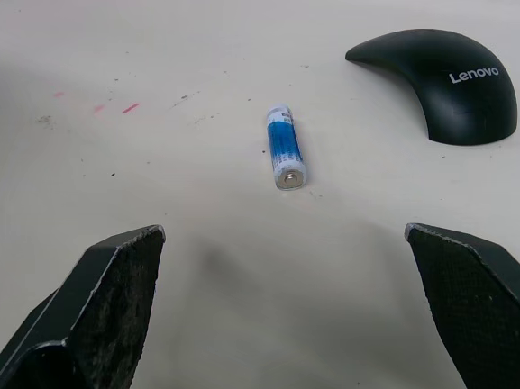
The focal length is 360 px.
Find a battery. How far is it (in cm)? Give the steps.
Location: (286, 158)
Opposite edges: (270, 152), (298, 145)
Apparent size = sqrt((298 - 270)^2 + (152 - 145)^2) = 29 px
Physical size: about 1.3 cm
Distance from the camera = focal length * physical size / apparent size = 360 * 1.3 / 29 = 16.1 cm
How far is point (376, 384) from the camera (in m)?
0.09
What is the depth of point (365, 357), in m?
0.10
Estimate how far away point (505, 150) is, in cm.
16.3
